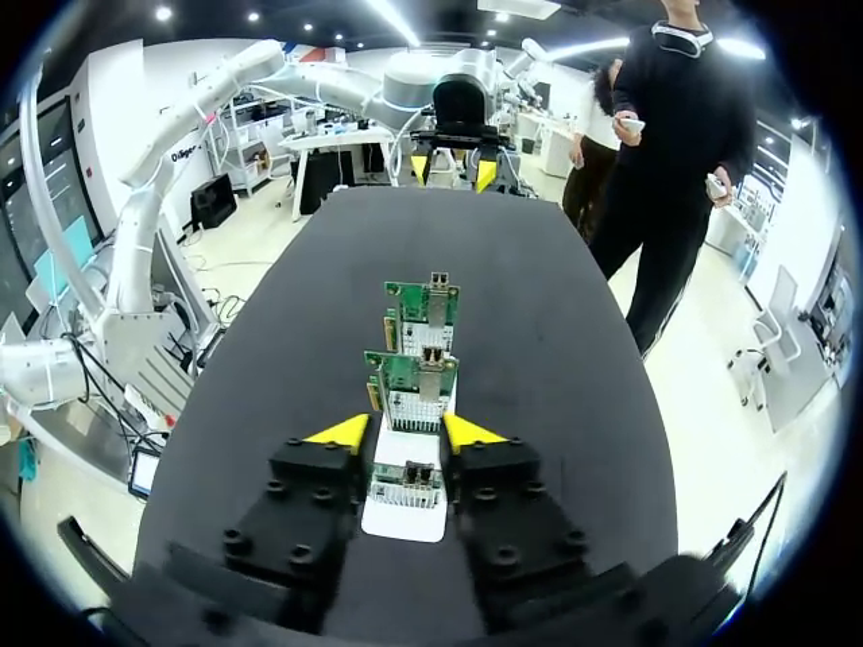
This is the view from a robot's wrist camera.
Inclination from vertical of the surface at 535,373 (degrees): 90
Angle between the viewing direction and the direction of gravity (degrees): 43
